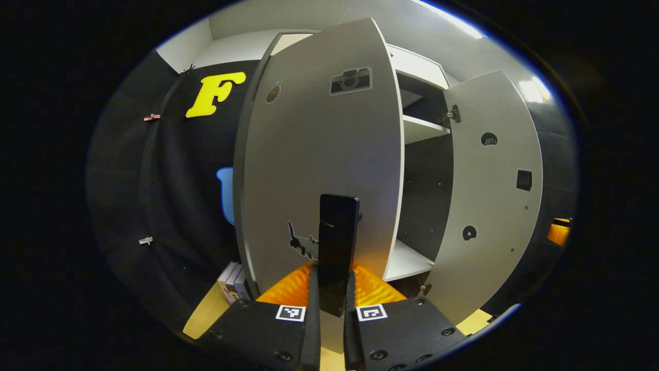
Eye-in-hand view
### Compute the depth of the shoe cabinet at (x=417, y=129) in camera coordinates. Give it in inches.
I'd estimate 14.6in.

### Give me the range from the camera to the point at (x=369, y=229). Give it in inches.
The camera is 5.0in from the point at (x=369, y=229).

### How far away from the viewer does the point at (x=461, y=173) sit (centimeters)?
Roughly 30.6cm from the viewpoint.

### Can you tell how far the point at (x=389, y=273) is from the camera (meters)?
The depth is 0.382m.

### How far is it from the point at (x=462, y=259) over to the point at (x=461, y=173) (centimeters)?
The distance is about 23.1cm.

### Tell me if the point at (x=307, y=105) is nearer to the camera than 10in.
yes

